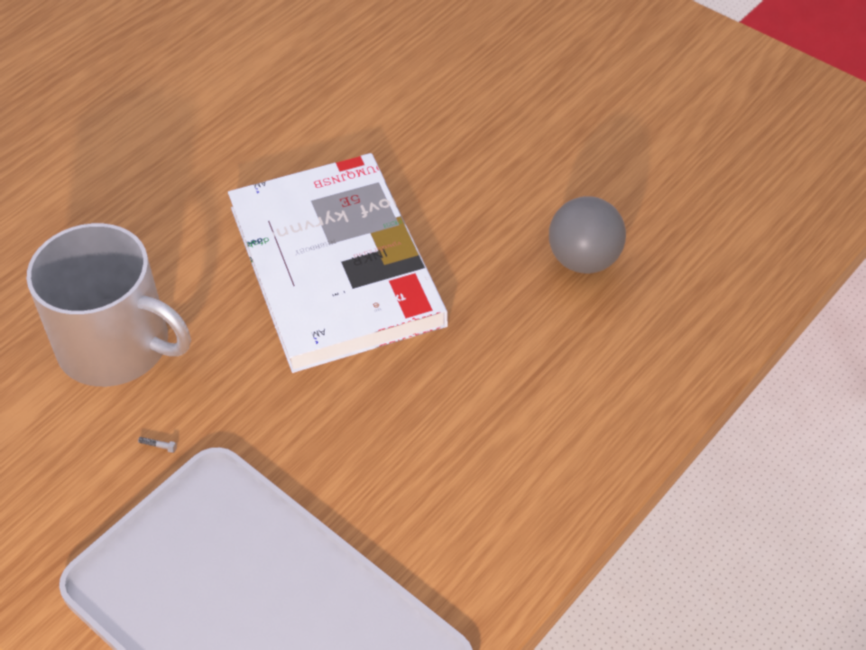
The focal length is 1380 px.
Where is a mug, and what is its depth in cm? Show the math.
Location: (96, 282)
Edges: (63, 231), (139, 377)
Size in pixels = √((139 − 63)² + (377 − 231)²) = 165 px
Physical size ≈ 12.4 cm
Distance from the camera = focal length × physical size / size in pixels = 1380 × 12.4 / 165 = 103.7 cm
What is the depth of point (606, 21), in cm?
131.3
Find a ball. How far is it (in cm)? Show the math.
Location: (587, 235)
Edges: (560, 262), (614, 207)
Size in pixels = √((614 − 560)² + (262 − 207)²) = 77 px
Physical size ≈ 6.0 cm
Distance from the camera = focal length × physical size / size in pixels = 1380 × 6.0 / 77 = 107.5 cm
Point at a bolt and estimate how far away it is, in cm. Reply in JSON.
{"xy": [159, 444], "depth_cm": 101.6}
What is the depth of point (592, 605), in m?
1.96
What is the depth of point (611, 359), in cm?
106.3
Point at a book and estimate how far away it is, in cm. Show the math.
Location: (336, 262)
Edges: (260, 287), (408, 232)
Size in pixels = √((408 − 260)² + (287 − 232)²) = 158 px
Physical size ≈ 12.9 cm
Distance from the camera = focal length × physical size / size in pixels = 1380 × 12.9 / 158 = 112.7 cm
